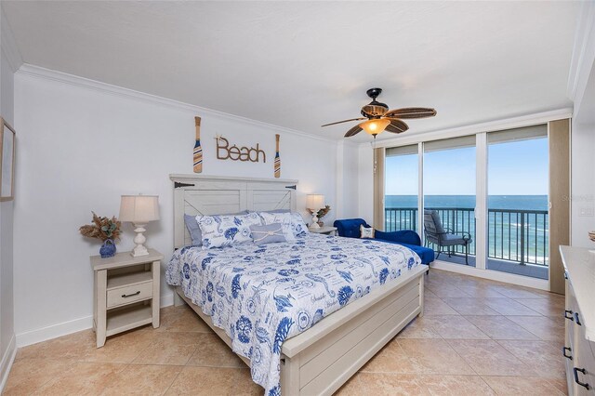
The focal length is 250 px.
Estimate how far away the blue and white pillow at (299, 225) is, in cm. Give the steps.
Edges: (294, 212), (301, 234)
Actual span ≈ 33.6 cm
Span in the image = √((301 − 294)² + (234 − 212)²) = 23 px
Depth = focal length × actual span / span in the image = 250 × 33.6 / 23 = 365.2 cm
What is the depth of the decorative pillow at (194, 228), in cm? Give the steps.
Edges: (188, 214), (198, 245)
Actual span ≈ 37.6 cm
Span in the image = √((198 − 188)² + (245 − 214)²) = 33 px
Depth = focal length × actual span / span in the image = 250 × 37.6 / 33 = 284.8 cm
